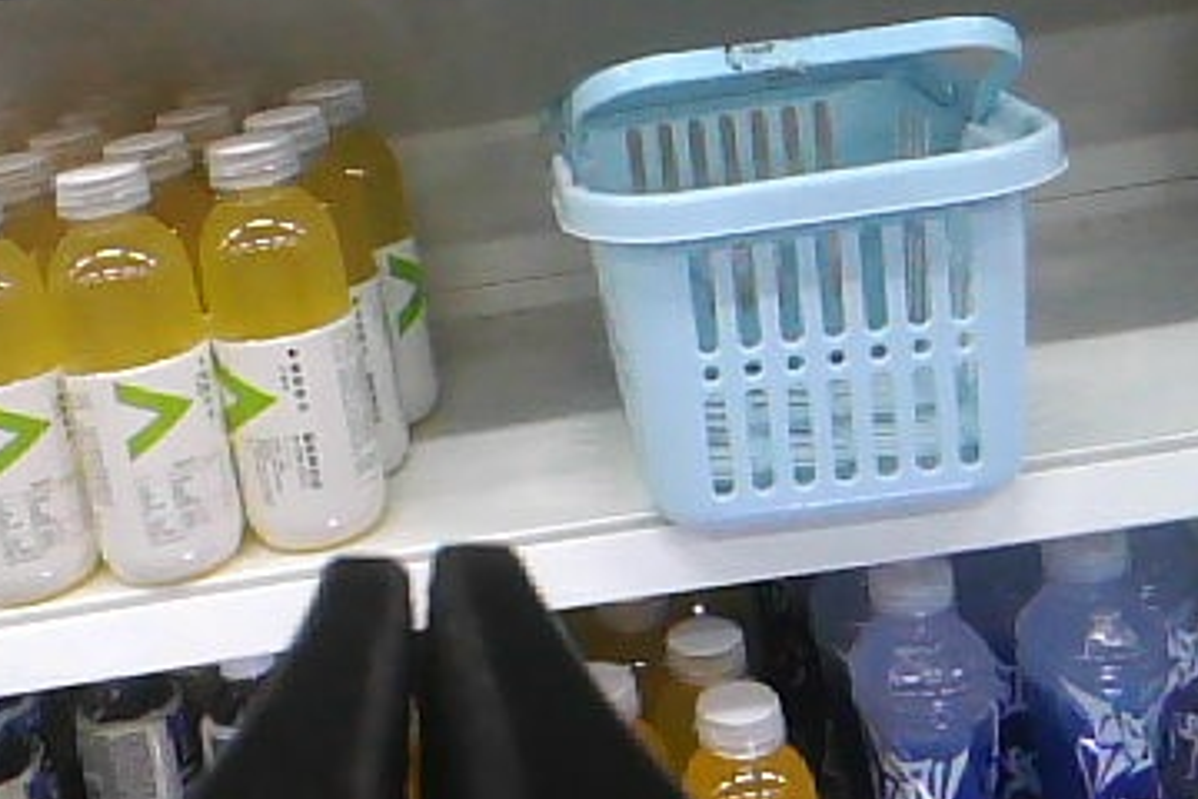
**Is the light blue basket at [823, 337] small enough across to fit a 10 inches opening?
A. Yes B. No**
A

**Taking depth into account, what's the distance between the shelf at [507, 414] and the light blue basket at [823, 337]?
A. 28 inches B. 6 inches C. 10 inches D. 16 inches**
C

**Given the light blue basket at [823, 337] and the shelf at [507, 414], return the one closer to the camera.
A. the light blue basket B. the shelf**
A

